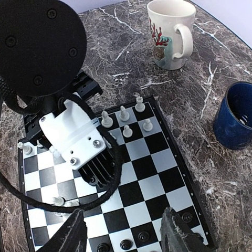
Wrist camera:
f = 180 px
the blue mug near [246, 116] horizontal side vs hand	Right.
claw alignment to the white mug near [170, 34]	84 mm right / 113 mm up.
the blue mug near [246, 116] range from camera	270 mm.
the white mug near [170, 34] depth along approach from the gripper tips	273 mm.
